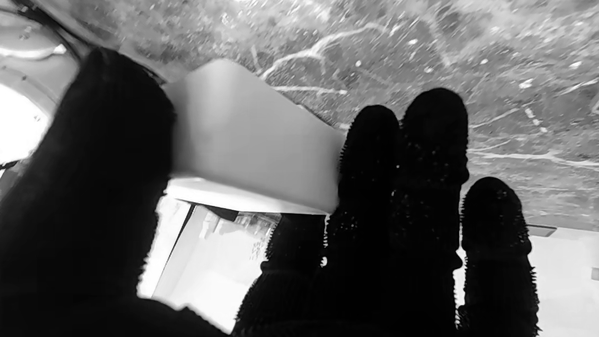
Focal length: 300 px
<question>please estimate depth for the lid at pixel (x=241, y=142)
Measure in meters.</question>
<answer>0.075</answer>
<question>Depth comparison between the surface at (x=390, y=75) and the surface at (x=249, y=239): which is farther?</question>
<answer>surface at (x=249, y=239)</answer>
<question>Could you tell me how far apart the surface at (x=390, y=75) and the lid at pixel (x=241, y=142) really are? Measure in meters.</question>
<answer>0.177</answer>
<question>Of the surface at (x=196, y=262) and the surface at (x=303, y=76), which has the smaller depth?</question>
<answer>surface at (x=303, y=76)</answer>
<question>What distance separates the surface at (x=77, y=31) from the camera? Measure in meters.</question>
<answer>0.315</answer>
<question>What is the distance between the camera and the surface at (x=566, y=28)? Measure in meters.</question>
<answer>0.142</answer>
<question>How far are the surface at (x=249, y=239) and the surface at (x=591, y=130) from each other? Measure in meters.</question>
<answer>0.902</answer>
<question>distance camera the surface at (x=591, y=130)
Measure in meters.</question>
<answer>0.203</answer>
